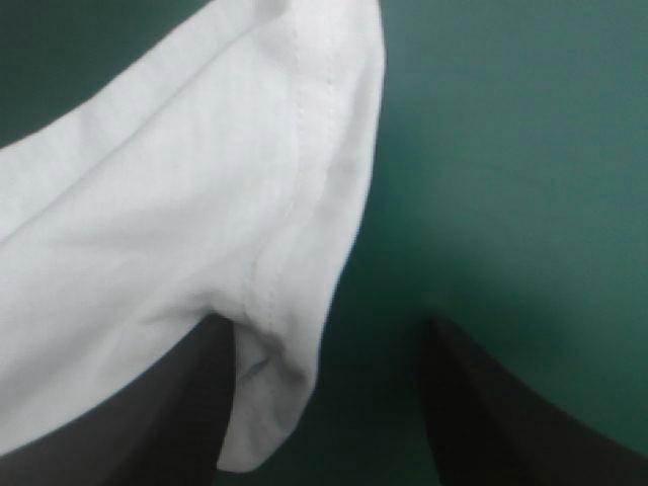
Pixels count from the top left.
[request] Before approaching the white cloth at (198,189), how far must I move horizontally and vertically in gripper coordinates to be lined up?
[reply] 3.0 cm left, then 3.9 cm up
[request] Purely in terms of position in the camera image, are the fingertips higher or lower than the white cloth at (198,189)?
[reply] lower
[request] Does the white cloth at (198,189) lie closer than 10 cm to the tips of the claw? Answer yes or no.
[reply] yes
